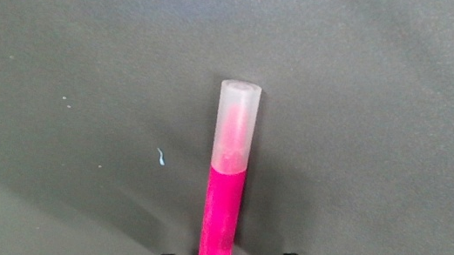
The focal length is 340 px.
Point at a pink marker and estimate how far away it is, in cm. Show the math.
Location: (221, 237)
Edges: (205, 203), (239, 209)
Span in pixels = √((239 − 205)² + (209 − 203)²) = 35 px
Real span ≈ 1.5 cm
Distance = focal length × real span / span in pixels = 340 × 1.5 / 35 = 14.6 cm
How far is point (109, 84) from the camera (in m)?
0.145
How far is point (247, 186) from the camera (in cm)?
15.3
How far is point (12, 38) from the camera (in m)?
0.144
